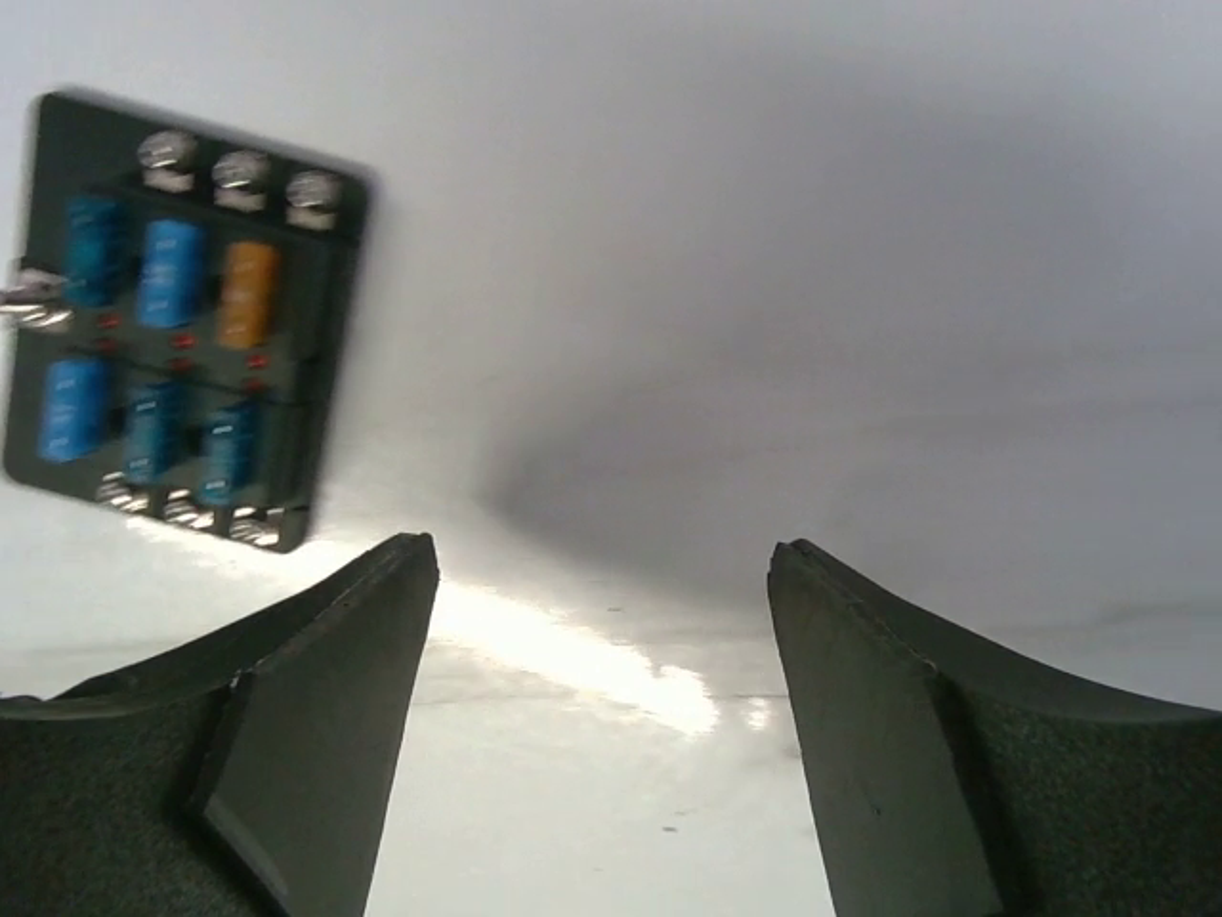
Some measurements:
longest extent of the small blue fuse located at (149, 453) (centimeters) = 2.1
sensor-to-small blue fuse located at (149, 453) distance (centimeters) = 14.9
